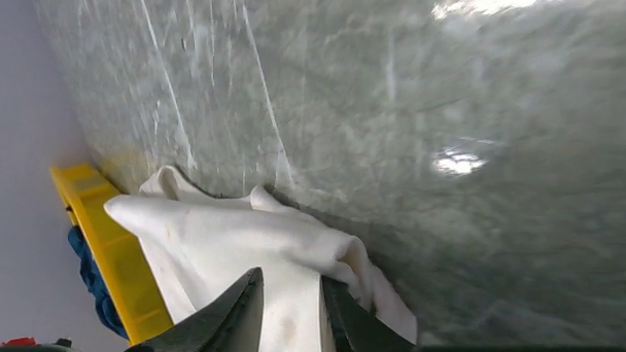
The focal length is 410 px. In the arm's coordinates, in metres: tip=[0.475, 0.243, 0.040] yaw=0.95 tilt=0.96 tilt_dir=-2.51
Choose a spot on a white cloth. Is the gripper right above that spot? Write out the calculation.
White cloth: at (201, 241)
Where the gripper would land: (300, 271)
Gap right in the picture ≈ -0.063 m
Gap up in the picture ≈ -0.017 m (as if seen from straight overhead; perspective puts the point's pixel above the landing spot)
Picture right, in the arm's axes = (cos(yaw), sin(yaw)) = (cos(0.95), sin(0.95)) = (0.582, 0.813)
Picture up, in the arm's axes = (-sin(yaw), cos(yaw)) = (-0.813, 0.582)
Move = gap right * picture right + gap up * picture up = -0.063 * (0.582, 0.813) + (-0.017) * (-0.813, 0.582) = (-0.023, -0.061) m
Goal = tip + move = (0.475, 0.243) + (-0.023, -0.061) = (0.452, 0.182) m
Distance to move = sqrt((-0.023)^2 + (-0.061)^2) = 0.065 m
Lined up (within 0.02 m)? 0.065 >= 0.02, so no
